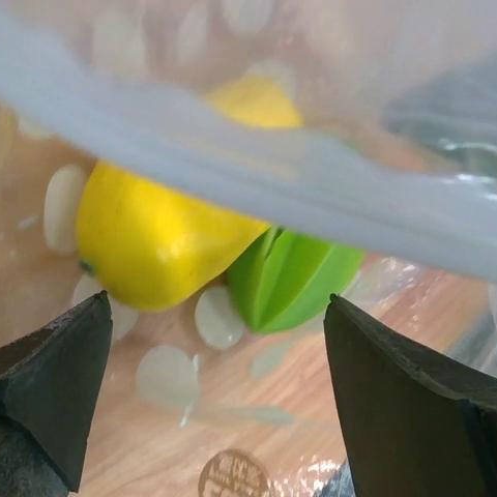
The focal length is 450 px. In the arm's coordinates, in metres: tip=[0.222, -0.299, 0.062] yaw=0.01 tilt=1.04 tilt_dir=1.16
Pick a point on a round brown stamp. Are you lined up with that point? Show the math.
Round brown stamp: at (234, 476)
Going straight down, the gripper lands at: (193, 301)
Gap right in the picture ~ 0.055 m
Gap up in the picture ~ -0.098 m
Picture right, in the arm's axes = (cos(yaw), sin(yaw)) = (cos(0.01), sin(0.01)) = (1.000, 0.010)
Picture up, in the arm's axes = (-sin(yaw), cos(yaw)) = (-0.010, 1.000)
Move = gap right * picture right + gap up * picture up = 0.055 * (1.000, 0.010) + (-0.098) * (-0.010, 1.000) = (0.056, -0.097) m
Target = tip + move = (0.222, -0.299) + (0.056, -0.097) = (0.278, -0.396) m
Distance to move = sqrt(0.056**2 + (-0.097)**2) = 0.112 m
Lined up (within 0.02 m)? 0.112 >= 0.02, so no
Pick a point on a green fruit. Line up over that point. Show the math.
Green fruit: at (292, 269)
Going straight down, the gripper lands at: (193, 301)
Gap right in the picture ~ 0.053 m
Gap up in the picture ~ 0.010 m
Picture right, in the arm's axes = (cos(yaw), sin(yaw)) = (cos(0.01), sin(0.01)) = (1.000, 0.010)
Picture up, in the arm's axes = (-sin(yaw), cos(yaw)) = (-0.010, 1.000)
Move = gap right * picture right + gap up * picture up = 0.053 * (1.000, 0.010) + 0.010 * (-0.010, 1.000) = (0.053, 0.011) m
Target = tip + move = (0.222, -0.299) + (0.053, 0.011) = (0.275, -0.288) m
Distance to move = sqrt(0.053**2 + 0.011**2) = 0.054 m
Lined up before the move (within 0.02 m)? 0.054 >= 0.02, so no
